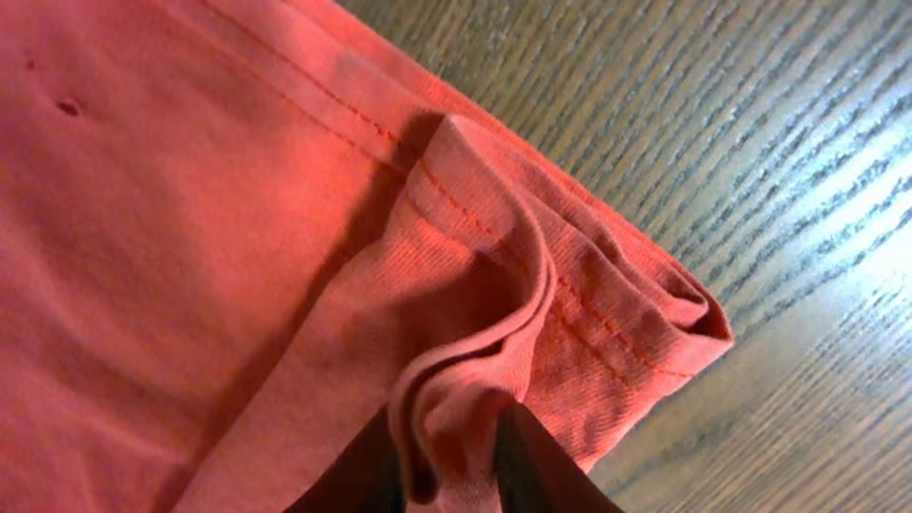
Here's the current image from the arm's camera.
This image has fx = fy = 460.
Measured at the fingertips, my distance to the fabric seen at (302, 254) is 0.05 m.
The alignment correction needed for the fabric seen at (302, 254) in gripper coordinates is 0.03 m left and 0.03 m up.
